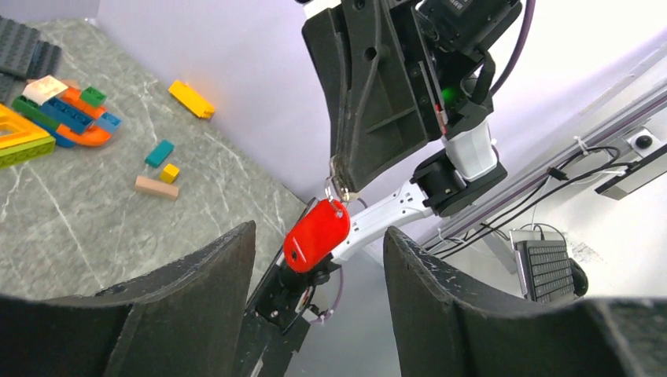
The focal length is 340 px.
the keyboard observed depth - 694 mm
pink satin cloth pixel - no pink satin cloth in this image
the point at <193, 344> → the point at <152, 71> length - 964 mm
